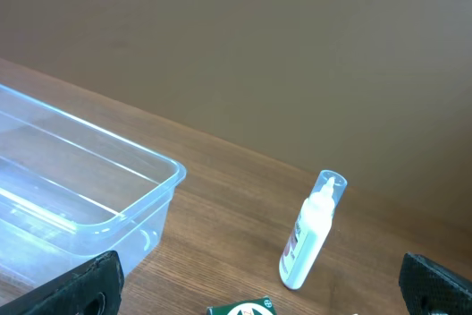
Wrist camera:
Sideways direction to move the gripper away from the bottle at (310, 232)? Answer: Left.
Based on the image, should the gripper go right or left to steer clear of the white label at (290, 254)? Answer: Left.
